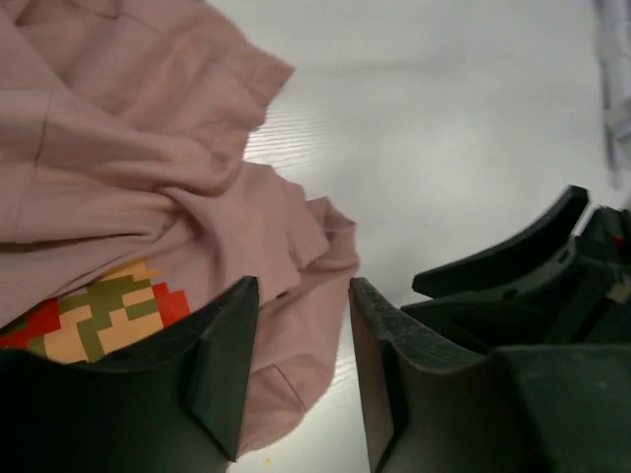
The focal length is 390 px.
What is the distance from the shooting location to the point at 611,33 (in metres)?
0.507

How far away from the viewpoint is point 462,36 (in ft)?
1.314

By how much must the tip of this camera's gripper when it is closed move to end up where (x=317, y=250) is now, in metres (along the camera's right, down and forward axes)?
(0.006, -0.010, 0.115)

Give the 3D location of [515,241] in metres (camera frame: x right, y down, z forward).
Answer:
(0.123, 0.000, 0.241)

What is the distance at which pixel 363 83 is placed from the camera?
33.4cm

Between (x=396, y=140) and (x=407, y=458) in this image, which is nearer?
(x=407, y=458)

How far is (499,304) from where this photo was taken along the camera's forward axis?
0.688ft

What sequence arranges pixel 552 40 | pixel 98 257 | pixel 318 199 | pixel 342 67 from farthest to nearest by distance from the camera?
pixel 552 40 → pixel 342 67 → pixel 318 199 → pixel 98 257

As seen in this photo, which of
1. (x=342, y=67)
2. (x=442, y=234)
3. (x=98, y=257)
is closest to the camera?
(x=98, y=257)

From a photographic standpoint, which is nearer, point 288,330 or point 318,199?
point 288,330

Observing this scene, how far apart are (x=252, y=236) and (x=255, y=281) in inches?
3.38

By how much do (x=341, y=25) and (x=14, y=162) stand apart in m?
0.267

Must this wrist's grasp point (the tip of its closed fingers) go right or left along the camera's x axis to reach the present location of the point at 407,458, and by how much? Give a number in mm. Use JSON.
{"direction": "right", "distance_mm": 21}

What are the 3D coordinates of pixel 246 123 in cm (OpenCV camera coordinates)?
(-5.0, -8.2, 26.7)

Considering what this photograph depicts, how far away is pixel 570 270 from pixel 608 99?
0.480 metres

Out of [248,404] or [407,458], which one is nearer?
[407,458]

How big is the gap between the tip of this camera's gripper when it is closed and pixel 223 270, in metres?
0.073

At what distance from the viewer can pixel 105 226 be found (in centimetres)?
18.9

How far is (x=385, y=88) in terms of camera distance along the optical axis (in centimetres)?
34.6

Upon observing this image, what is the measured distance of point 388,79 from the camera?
348mm

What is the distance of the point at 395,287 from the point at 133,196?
8.46 inches

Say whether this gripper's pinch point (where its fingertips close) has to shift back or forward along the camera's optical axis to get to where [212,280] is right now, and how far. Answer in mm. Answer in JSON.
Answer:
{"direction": "forward", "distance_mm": 56}

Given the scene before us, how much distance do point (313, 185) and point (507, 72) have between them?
291mm

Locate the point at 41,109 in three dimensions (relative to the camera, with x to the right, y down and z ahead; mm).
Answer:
(-126, -60, 174)

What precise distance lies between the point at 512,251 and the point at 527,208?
21.6 cm

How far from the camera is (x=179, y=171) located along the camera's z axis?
8.45 inches

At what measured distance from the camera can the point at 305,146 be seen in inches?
11.85
